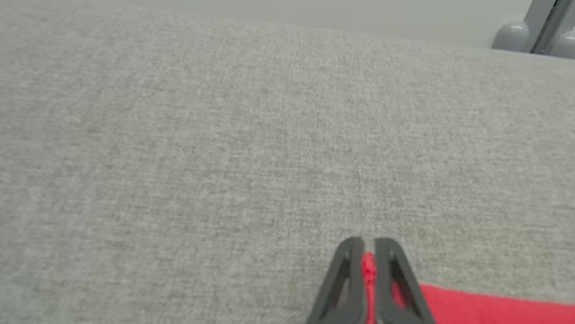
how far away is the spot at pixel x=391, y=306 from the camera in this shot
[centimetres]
7.7 centimetres, roughly.
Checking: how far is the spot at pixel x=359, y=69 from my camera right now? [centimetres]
I'd say 18.8 centimetres.
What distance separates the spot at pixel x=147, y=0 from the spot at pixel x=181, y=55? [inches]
Straight line: 15.9 inches.
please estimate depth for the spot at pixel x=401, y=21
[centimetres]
I'd say 53.1 centimetres.
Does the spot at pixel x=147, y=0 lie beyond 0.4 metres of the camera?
Yes.
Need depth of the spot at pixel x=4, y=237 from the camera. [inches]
Around 4.7 inches.
